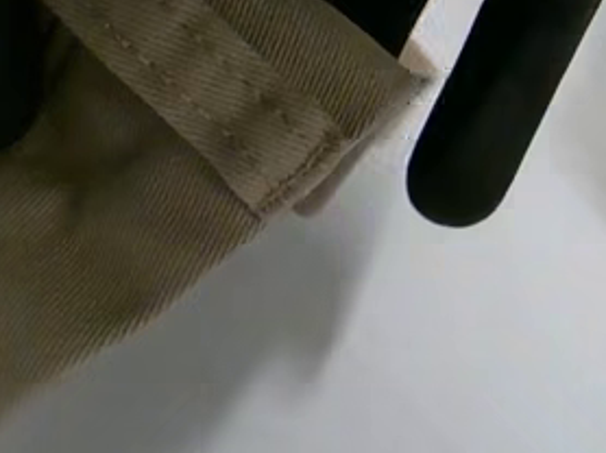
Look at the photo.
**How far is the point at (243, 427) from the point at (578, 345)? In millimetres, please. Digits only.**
110

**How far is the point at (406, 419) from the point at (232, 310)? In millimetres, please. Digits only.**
40

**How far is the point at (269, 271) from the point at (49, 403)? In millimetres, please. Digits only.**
58

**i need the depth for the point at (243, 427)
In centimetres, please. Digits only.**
14.5

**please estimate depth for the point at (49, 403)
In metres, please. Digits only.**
0.125

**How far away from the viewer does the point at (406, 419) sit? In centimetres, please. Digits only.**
17.0

